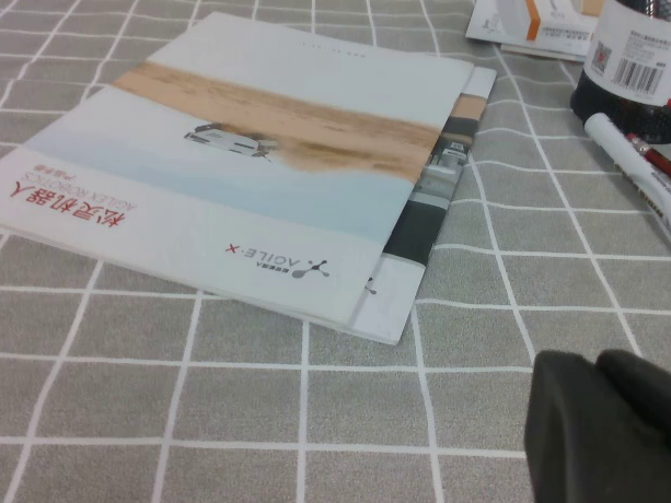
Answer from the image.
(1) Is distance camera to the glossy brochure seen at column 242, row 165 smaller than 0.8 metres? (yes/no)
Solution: yes
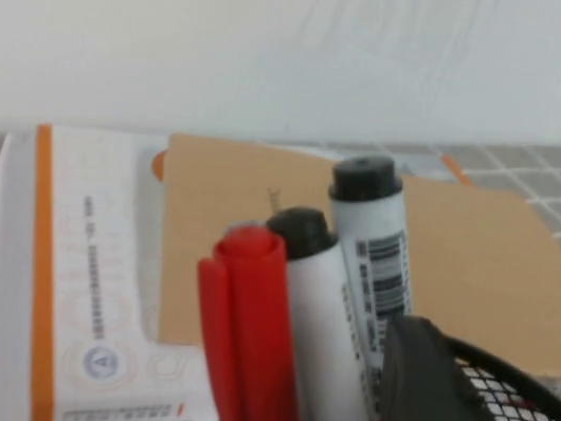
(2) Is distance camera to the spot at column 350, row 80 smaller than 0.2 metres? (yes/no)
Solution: no
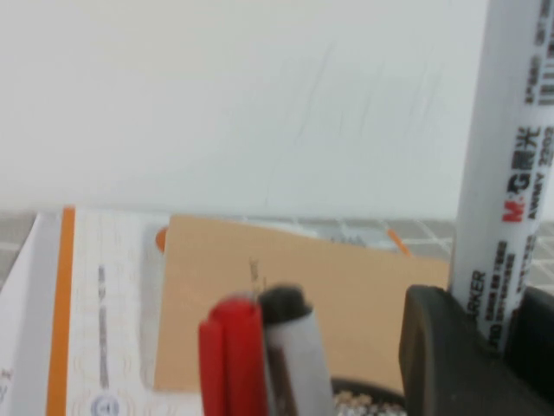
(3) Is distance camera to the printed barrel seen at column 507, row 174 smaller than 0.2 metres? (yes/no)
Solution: yes
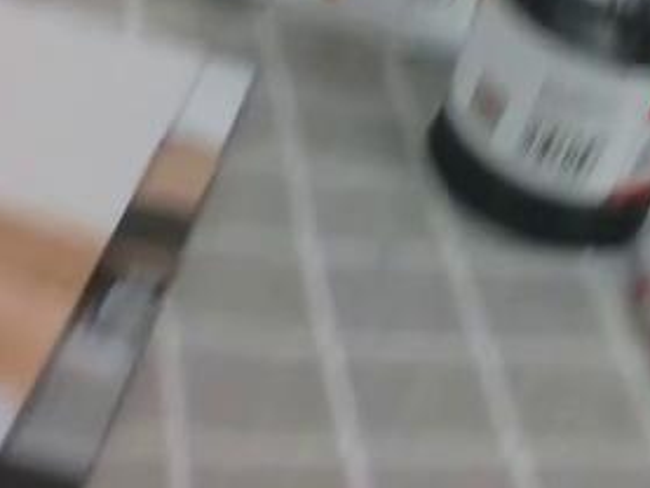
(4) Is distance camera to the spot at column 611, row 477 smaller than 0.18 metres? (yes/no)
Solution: no
